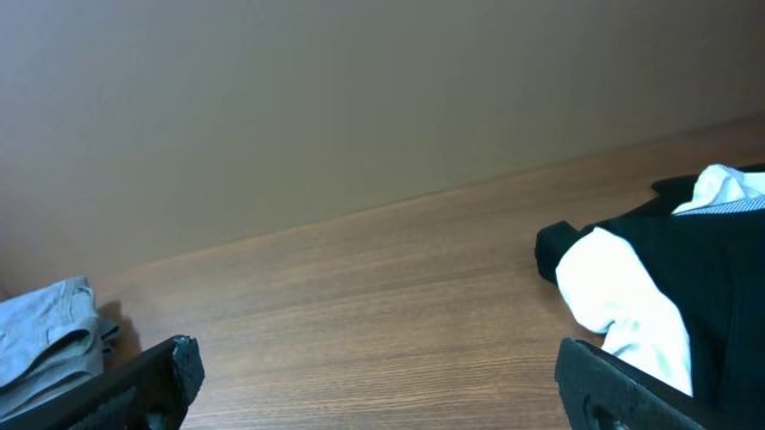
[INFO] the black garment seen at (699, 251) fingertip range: 0.350m
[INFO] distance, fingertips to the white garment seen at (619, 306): 0.261m
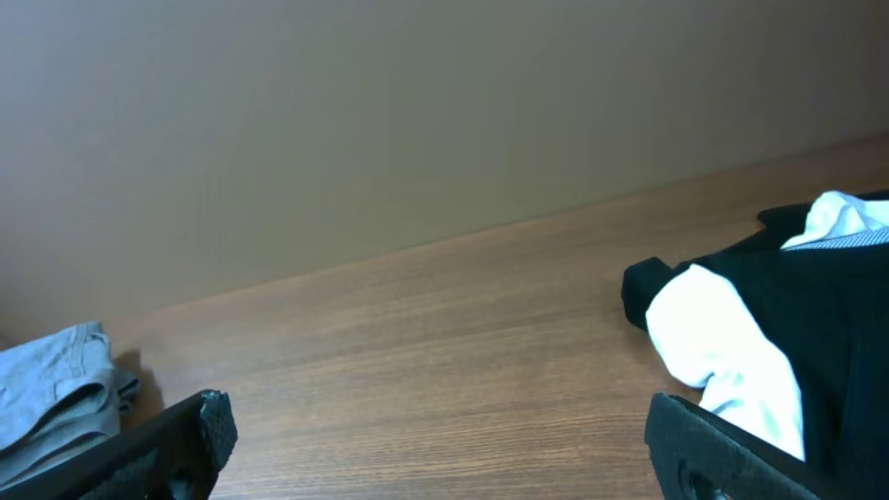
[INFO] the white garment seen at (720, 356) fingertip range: 0.261m
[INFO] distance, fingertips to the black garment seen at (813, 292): 0.350m
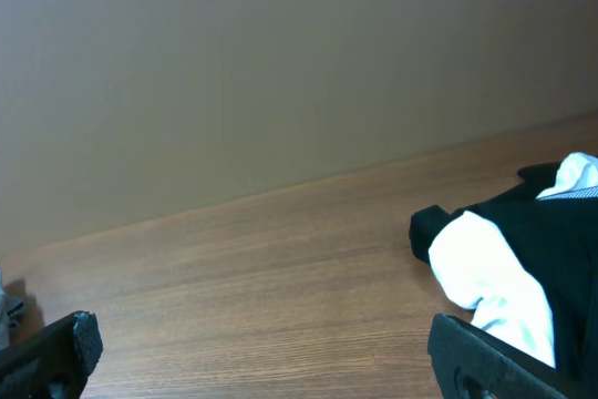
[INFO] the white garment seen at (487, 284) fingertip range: 0.261m
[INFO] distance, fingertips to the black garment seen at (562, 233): 0.350m
